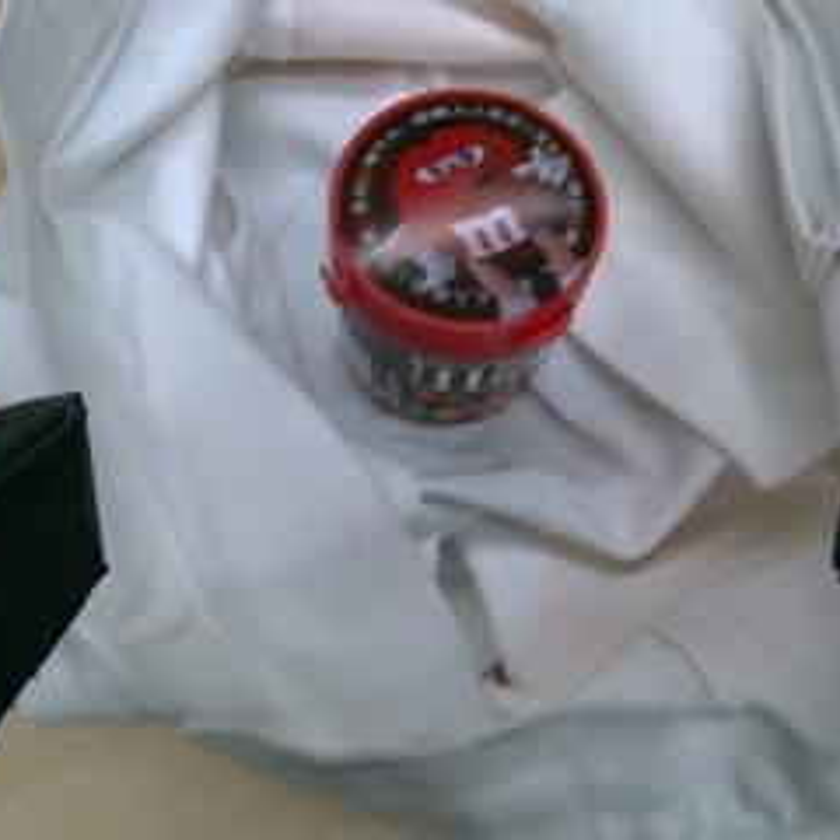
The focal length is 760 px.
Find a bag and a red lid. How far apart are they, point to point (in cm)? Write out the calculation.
Bag: at (509, 621), depth ≈ 20.7 cm
Red lid: at (467, 194), depth ≈ 17.2 cm
Difference across the image ≈ 10.7 cm
Depth difference = 20.7 - 17.2 = 3.5 cm
Distance = √(difference across the image² + depth difference²) = √(10.7² + 3.5²) = 11.3 cm
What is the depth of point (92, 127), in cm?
19.8
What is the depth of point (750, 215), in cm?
23.2
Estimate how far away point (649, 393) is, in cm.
22.6
